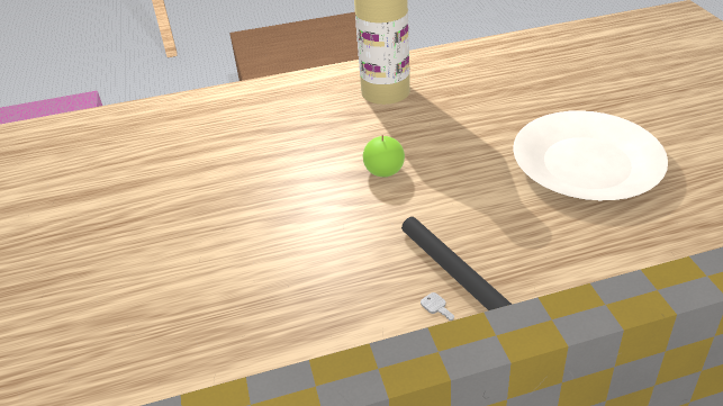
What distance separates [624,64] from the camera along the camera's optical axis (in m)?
1.270

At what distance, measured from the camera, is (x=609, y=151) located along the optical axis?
1.067 meters

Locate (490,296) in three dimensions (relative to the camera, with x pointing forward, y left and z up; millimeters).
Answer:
(835, -155, -111)

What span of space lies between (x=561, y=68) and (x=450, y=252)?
21.93 inches

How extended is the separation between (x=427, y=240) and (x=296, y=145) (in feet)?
1.075

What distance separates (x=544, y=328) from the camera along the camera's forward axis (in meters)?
0.209

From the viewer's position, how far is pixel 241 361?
821 millimetres

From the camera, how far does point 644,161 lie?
1.031 m

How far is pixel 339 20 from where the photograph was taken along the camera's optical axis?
260.6 cm

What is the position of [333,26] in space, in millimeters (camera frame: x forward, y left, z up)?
(2573, 104, 653)

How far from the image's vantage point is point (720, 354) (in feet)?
0.760

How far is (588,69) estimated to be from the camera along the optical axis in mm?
1266

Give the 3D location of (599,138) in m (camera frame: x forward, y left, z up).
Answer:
(1.092, -0.379, 0.102)

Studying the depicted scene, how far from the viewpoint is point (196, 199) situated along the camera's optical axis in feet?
3.451

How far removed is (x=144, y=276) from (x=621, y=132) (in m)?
0.740

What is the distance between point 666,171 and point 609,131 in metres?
0.133
